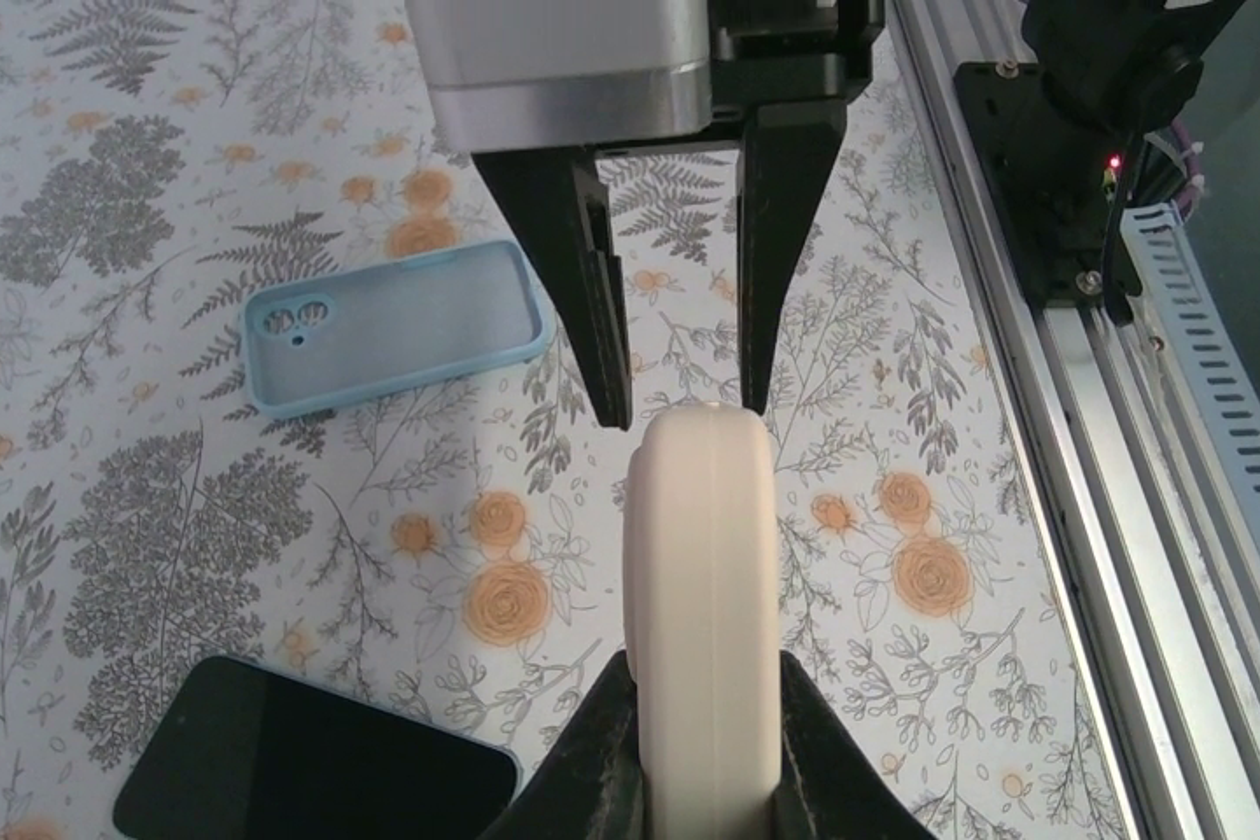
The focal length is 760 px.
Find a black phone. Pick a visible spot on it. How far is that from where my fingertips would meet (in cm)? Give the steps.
Where the fingertips would meet: at (701, 692), depth ≈ 9.5 cm
Black phone: at (273, 760), depth ≈ 30.4 cm
Forward = object depth - fingertip depth = 30.4 - 9.5 = 20.9 cm
Right of the fingertips ≈ -16.9 cm
Down from the fingertips ≈ 10.4 cm
Straight-line distance = sqrt(forward^2 + right^2 + down^2) = sqrt(20.9^2 + (-16.9)^2 + 10.4^2) = 28.8 cm
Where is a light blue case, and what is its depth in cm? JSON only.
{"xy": [361, 333], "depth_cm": 40.2}
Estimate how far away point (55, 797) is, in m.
0.300
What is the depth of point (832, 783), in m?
0.060
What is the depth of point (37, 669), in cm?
32.0
